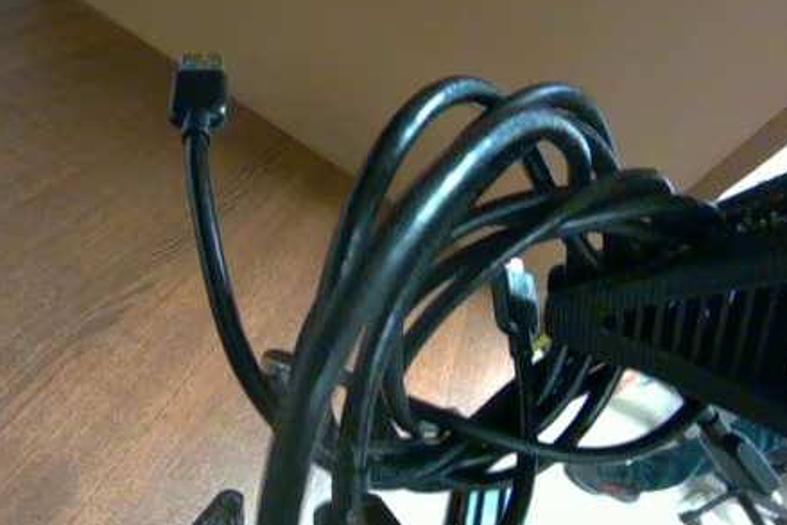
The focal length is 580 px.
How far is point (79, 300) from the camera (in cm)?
46.3
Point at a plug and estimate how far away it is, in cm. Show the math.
Position in the image: (199, 92)
Opposite edges: (171, 96), (228, 96)
Size in pixels = 228 − 171 = 57 px
True size ≈ 1.5 cm
Distance = focal length × true size ÷ size in pixels = 580 × 1.5 ÷ 57 = 15.3 cm
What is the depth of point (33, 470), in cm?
36.4
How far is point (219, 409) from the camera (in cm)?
45.5
